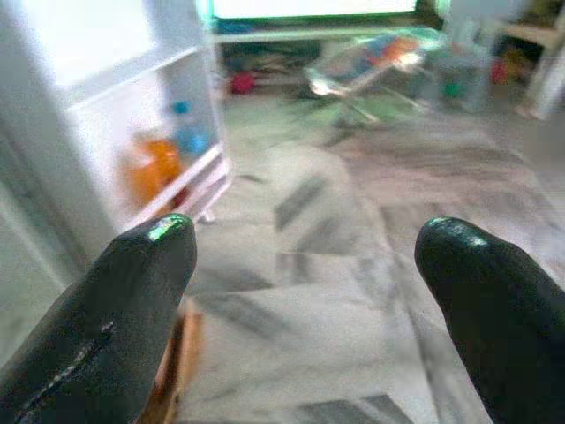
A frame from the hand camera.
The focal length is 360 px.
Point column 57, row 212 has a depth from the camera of 575mm.
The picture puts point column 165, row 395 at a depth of 742mm.
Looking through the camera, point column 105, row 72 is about 587mm away.
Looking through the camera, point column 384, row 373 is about 815mm away.
